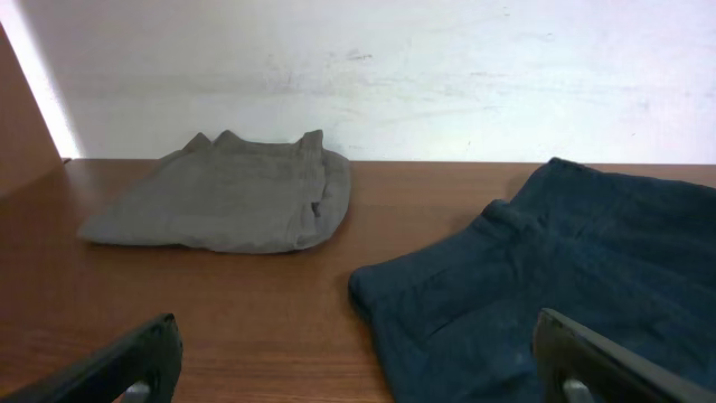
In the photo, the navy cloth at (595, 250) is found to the right of the gripper.
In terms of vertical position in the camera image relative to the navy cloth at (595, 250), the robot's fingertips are further down.
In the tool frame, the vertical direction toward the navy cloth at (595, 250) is down.
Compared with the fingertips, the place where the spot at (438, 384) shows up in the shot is lower.
